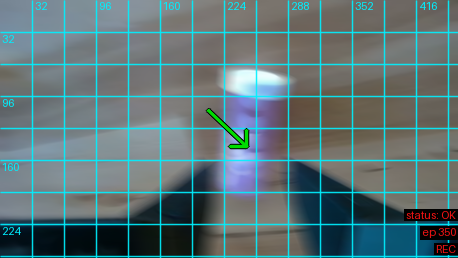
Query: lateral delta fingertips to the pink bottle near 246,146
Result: left 0.4 cm
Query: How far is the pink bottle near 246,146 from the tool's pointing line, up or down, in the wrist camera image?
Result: up 0.5 cm
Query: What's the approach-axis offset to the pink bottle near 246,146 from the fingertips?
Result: 1.3 cm
